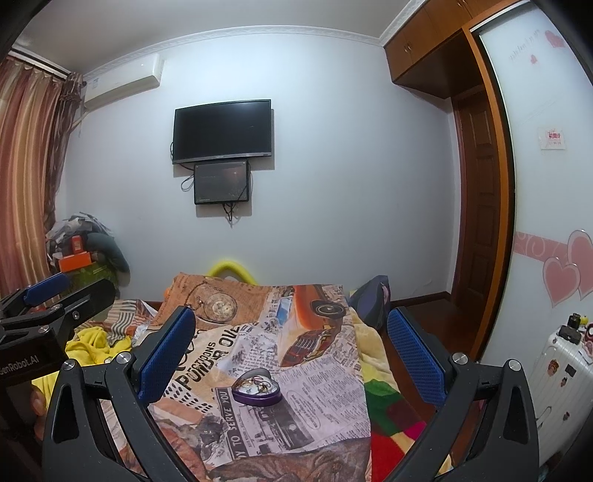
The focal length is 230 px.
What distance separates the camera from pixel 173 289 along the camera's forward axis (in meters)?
0.868

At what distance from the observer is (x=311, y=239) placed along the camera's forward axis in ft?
5.602

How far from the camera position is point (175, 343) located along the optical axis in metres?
0.089

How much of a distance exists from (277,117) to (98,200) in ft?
5.503

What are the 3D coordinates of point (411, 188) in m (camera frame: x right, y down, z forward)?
(1.039, -0.484, 1.708)

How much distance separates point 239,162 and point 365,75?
1333mm

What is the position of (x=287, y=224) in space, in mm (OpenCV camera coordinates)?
(-13, -148, 1672)

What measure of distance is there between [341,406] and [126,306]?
47.99 inches

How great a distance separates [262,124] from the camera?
1450 mm

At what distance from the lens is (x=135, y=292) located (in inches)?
65.04

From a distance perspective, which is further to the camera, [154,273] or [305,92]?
[154,273]

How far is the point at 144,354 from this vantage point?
0.071m

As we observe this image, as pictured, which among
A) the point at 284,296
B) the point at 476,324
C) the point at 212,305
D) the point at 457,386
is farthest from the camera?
the point at 476,324

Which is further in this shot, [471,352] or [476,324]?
[476,324]

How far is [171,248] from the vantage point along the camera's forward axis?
1621mm

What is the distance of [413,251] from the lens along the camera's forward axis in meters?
1.820

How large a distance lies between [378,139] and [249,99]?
105.7cm
